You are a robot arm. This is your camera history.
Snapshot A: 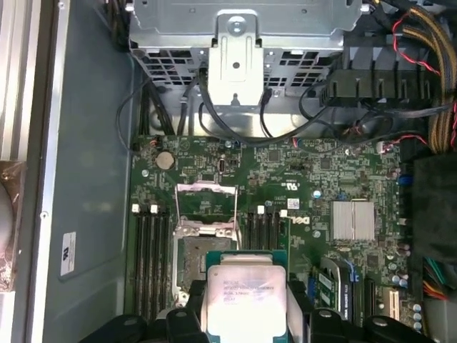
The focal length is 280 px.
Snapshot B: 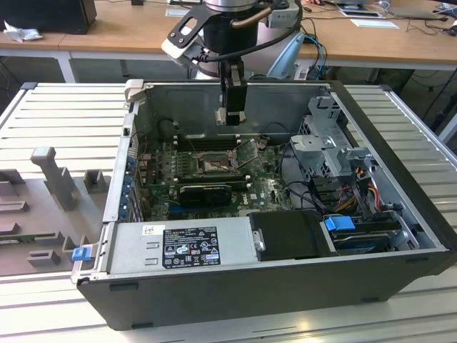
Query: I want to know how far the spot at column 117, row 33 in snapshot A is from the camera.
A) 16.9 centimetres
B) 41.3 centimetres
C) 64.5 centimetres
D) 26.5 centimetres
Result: D
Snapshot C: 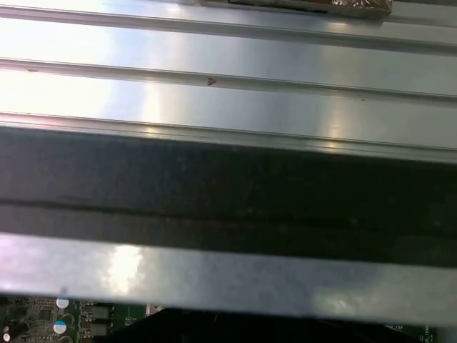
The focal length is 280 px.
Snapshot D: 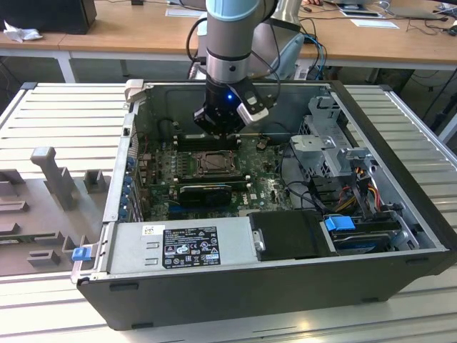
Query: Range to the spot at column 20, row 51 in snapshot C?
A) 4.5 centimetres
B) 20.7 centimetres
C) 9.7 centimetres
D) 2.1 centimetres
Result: B
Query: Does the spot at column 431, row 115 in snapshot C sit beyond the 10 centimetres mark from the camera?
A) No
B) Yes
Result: B
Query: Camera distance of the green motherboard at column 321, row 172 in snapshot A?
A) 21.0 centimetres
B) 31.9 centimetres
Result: B
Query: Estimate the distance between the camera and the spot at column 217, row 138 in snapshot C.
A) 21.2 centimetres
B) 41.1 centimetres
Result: A
